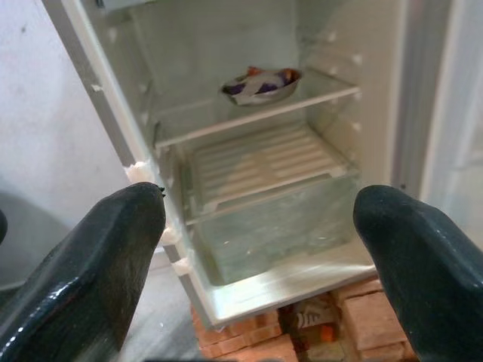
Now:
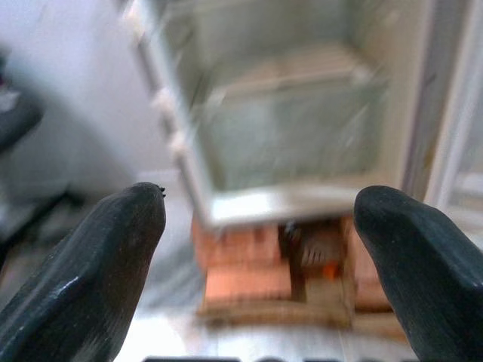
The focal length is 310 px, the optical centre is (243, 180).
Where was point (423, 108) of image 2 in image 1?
hidden
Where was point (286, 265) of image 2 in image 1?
[287, 339]
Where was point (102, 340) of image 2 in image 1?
on the gripper
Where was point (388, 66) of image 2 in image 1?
[358, 161]
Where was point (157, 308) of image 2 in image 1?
out of view
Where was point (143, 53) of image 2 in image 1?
hidden
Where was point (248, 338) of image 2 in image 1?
out of view
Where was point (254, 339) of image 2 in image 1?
out of view
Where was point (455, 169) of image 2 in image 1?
hidden
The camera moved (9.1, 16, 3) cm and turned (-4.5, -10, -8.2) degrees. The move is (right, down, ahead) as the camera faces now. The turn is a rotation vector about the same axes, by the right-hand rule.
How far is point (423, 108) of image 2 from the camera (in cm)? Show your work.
Match in image 1: hidden, so can't triangulate
Estimated depth ≈ 47.0 cm
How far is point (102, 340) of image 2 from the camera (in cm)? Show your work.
Match in image 1: it moves with the camera, so can't triangulate
Estimated depth ≈ 6.4 cm
